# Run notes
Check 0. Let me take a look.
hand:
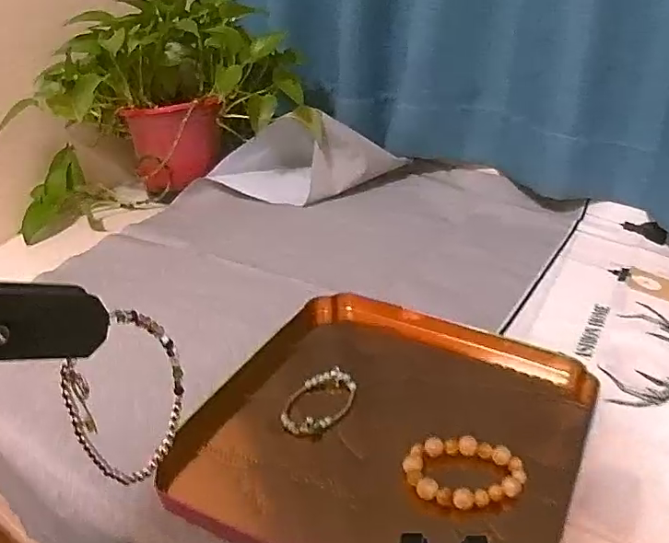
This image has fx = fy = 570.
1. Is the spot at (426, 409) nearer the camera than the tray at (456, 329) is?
yep
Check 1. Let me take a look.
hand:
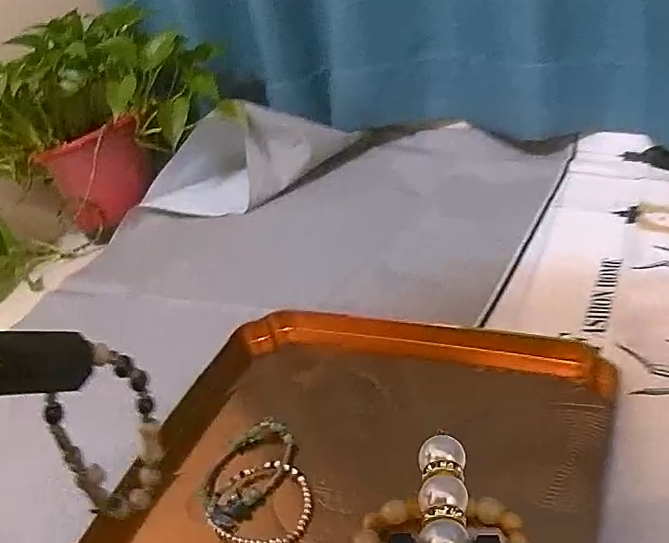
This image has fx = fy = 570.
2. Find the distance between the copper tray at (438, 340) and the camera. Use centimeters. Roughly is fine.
35 centimetres, roughly.
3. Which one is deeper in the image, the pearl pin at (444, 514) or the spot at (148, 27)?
That's the spot at (148, 27).
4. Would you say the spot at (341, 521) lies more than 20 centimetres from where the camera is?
yep
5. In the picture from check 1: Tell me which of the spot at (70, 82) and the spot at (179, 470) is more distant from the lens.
Probably the spot at (70, 82).
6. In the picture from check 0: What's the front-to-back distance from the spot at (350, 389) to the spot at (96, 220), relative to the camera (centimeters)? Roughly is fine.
By about 36 centimetres.
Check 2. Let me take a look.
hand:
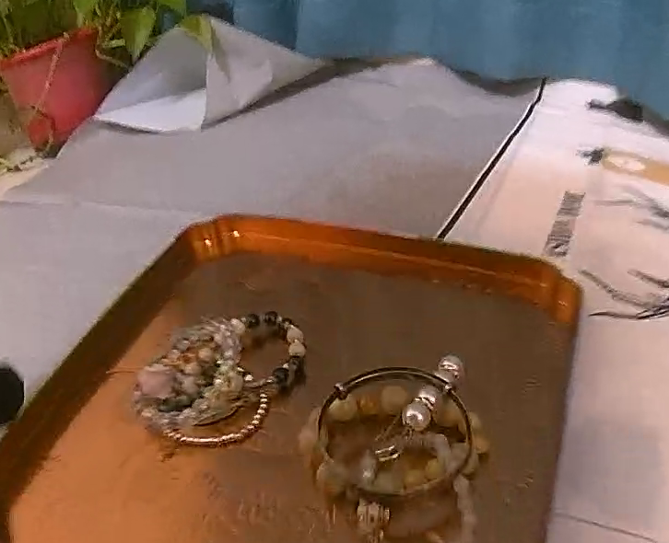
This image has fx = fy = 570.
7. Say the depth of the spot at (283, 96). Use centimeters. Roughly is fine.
69 centimetres, roughly.
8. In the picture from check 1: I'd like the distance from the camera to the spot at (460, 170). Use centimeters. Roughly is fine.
Approximately 63 centimetres.
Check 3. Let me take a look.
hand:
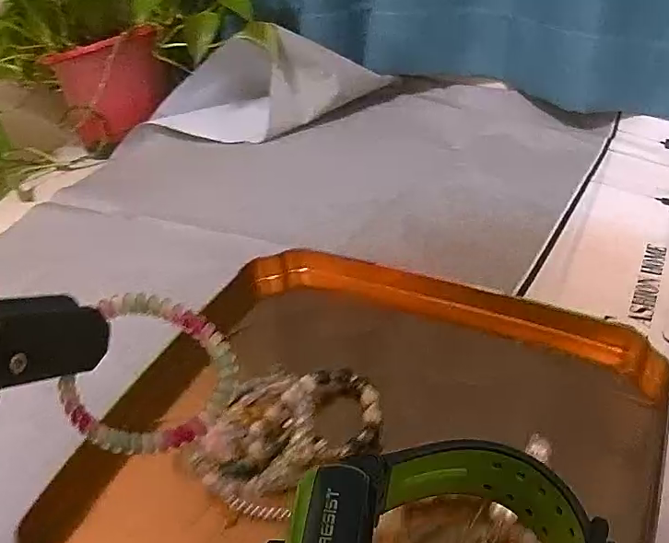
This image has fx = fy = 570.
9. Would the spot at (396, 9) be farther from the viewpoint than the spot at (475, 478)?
yep
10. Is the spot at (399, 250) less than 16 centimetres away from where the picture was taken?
nope
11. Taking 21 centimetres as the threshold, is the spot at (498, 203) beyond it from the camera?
yep
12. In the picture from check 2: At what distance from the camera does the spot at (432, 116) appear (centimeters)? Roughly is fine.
I'd estimate 58 centimetres.
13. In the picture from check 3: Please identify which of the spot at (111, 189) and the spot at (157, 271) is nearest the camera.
That would be the spot at (157, 271).
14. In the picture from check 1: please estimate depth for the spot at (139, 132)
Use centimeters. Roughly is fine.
It's roughly 67 centimetres from the lens.
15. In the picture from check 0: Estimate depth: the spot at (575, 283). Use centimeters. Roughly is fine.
About 57 centimetres from the camera.
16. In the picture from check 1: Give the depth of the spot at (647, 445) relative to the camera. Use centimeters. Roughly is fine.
I'd say 25 centimetres.
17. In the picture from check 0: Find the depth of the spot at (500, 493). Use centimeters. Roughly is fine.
Its depth is about 31 centimetres.
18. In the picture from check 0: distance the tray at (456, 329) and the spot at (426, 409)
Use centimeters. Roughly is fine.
Estimated: 9 centimetres.
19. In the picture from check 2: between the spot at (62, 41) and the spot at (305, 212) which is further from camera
It would be the spot at (62, 41).
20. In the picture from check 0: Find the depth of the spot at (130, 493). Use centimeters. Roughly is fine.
Maybe 34 centimetres.
